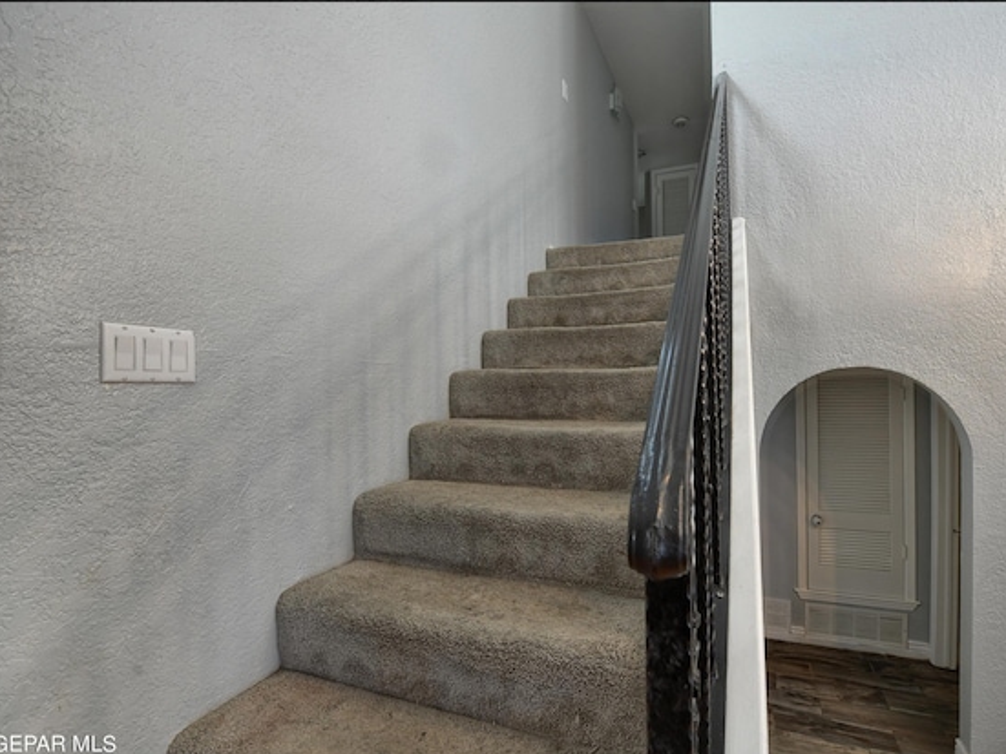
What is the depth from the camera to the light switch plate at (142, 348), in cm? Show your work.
Edges: (100, 352), (195, 352)
Actual size parallel to the image plane ≈ 16.4 cm
Size in pixels = 195 - 100 = 95 px
Focal length ≈ 500 px
Distance from the camera = focal length · actual size / size in pixels = 500 · 16.4 / 95 = 86.3 cm
